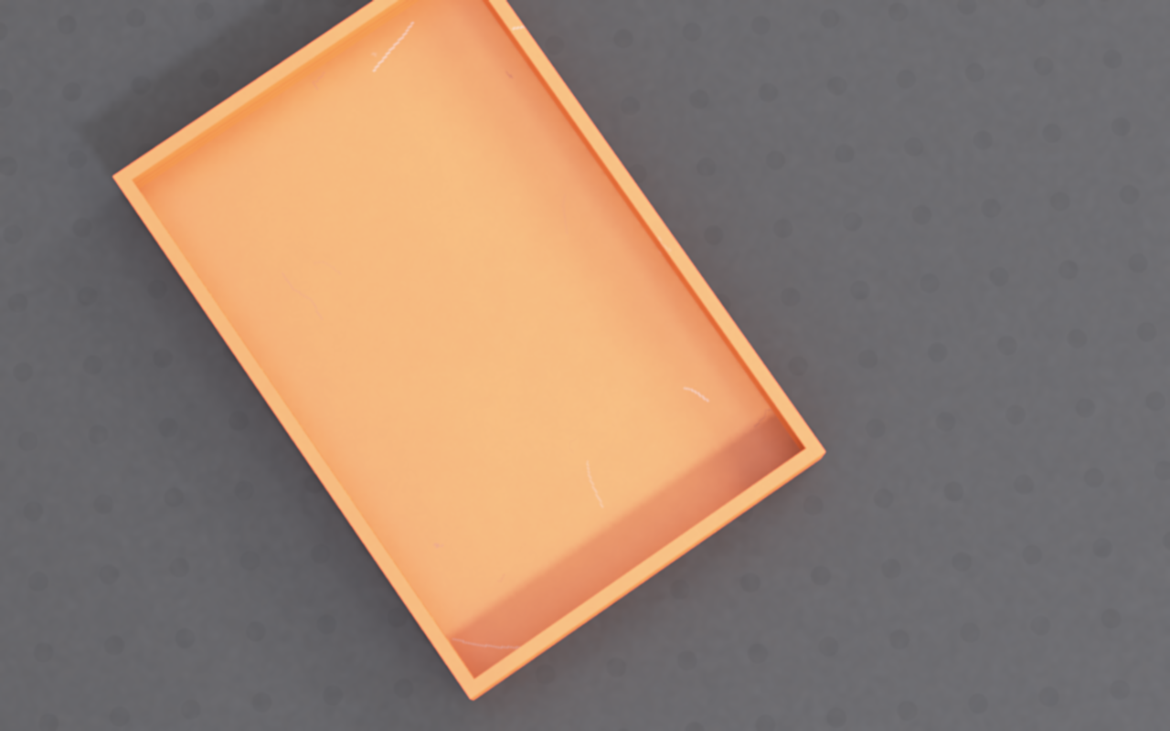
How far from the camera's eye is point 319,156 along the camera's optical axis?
481 millimetres

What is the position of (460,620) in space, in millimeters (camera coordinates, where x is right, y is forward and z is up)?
(-20, 470, -42)

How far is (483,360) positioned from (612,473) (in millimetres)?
28

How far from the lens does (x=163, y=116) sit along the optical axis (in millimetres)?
485

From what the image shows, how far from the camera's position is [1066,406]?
478 mm

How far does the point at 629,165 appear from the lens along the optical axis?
483 mm

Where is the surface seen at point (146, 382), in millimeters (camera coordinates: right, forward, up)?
(-73, 479, -3)

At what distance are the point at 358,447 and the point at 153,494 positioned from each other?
0.115 ft

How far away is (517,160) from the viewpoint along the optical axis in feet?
1.576

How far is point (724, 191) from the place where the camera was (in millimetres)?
483

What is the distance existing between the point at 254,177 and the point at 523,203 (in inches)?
1.77

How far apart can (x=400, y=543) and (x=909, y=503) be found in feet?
0.275

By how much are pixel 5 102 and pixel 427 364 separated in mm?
84

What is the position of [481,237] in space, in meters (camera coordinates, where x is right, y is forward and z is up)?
(-0.017, 0.479, 0.021)

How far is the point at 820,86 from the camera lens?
0.485 metres

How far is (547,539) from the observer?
1.549ft

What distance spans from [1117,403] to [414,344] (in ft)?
0.382

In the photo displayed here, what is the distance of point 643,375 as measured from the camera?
47.6 centimetres
